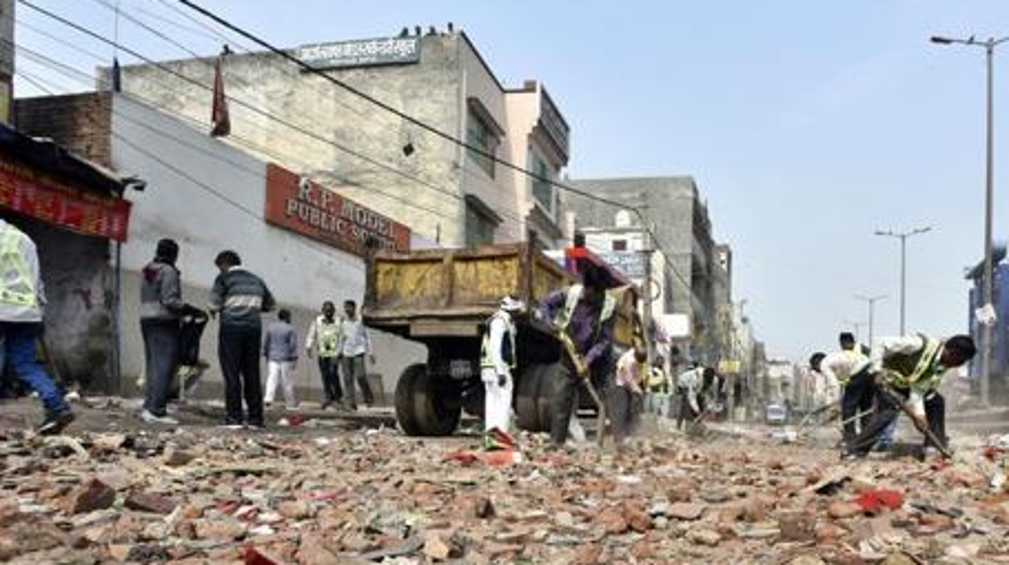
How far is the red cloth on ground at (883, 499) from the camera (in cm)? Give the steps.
Edges: (857, 504), (903, 495)
Real span ≈ 20.7 cm
Apparent span = √((903 - 857)² + (504 - 495)²) = 47 px
Focal length ≈ 920 px
Depth = focal length × real span / apparent span = 920 × 20.7 / 47 = 405.2 cm
